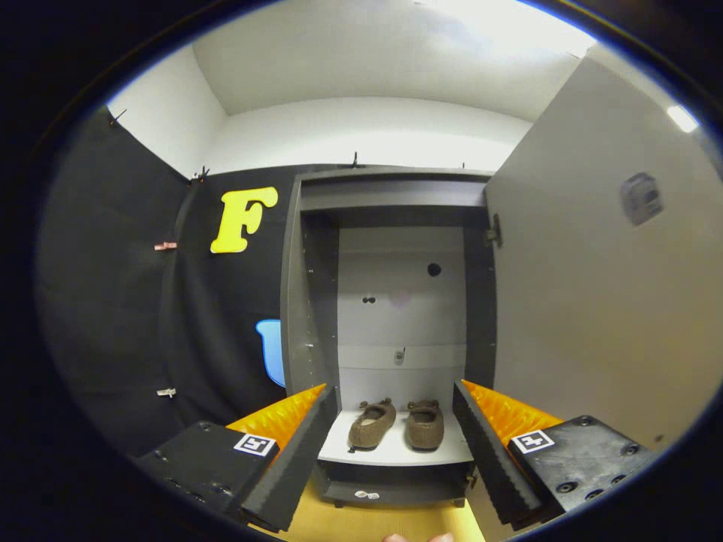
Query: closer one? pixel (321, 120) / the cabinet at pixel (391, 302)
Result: The cabinet at pixel (391, 302) is closer.
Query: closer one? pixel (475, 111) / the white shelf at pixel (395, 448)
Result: The white shelf at pixel (395, 448) is closer.
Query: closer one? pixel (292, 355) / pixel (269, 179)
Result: Pixel (292, 355) is closer.
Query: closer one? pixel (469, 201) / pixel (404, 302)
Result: Pixel (469, 201) is closer.
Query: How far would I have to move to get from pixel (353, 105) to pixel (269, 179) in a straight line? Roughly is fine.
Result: About 67 centimetres, straight-line.
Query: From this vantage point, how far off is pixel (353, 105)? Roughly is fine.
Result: It's roughly 103 centimetres from the lens.
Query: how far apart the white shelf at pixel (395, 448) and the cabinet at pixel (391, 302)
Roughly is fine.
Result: Somewhere around 41 centimetres.
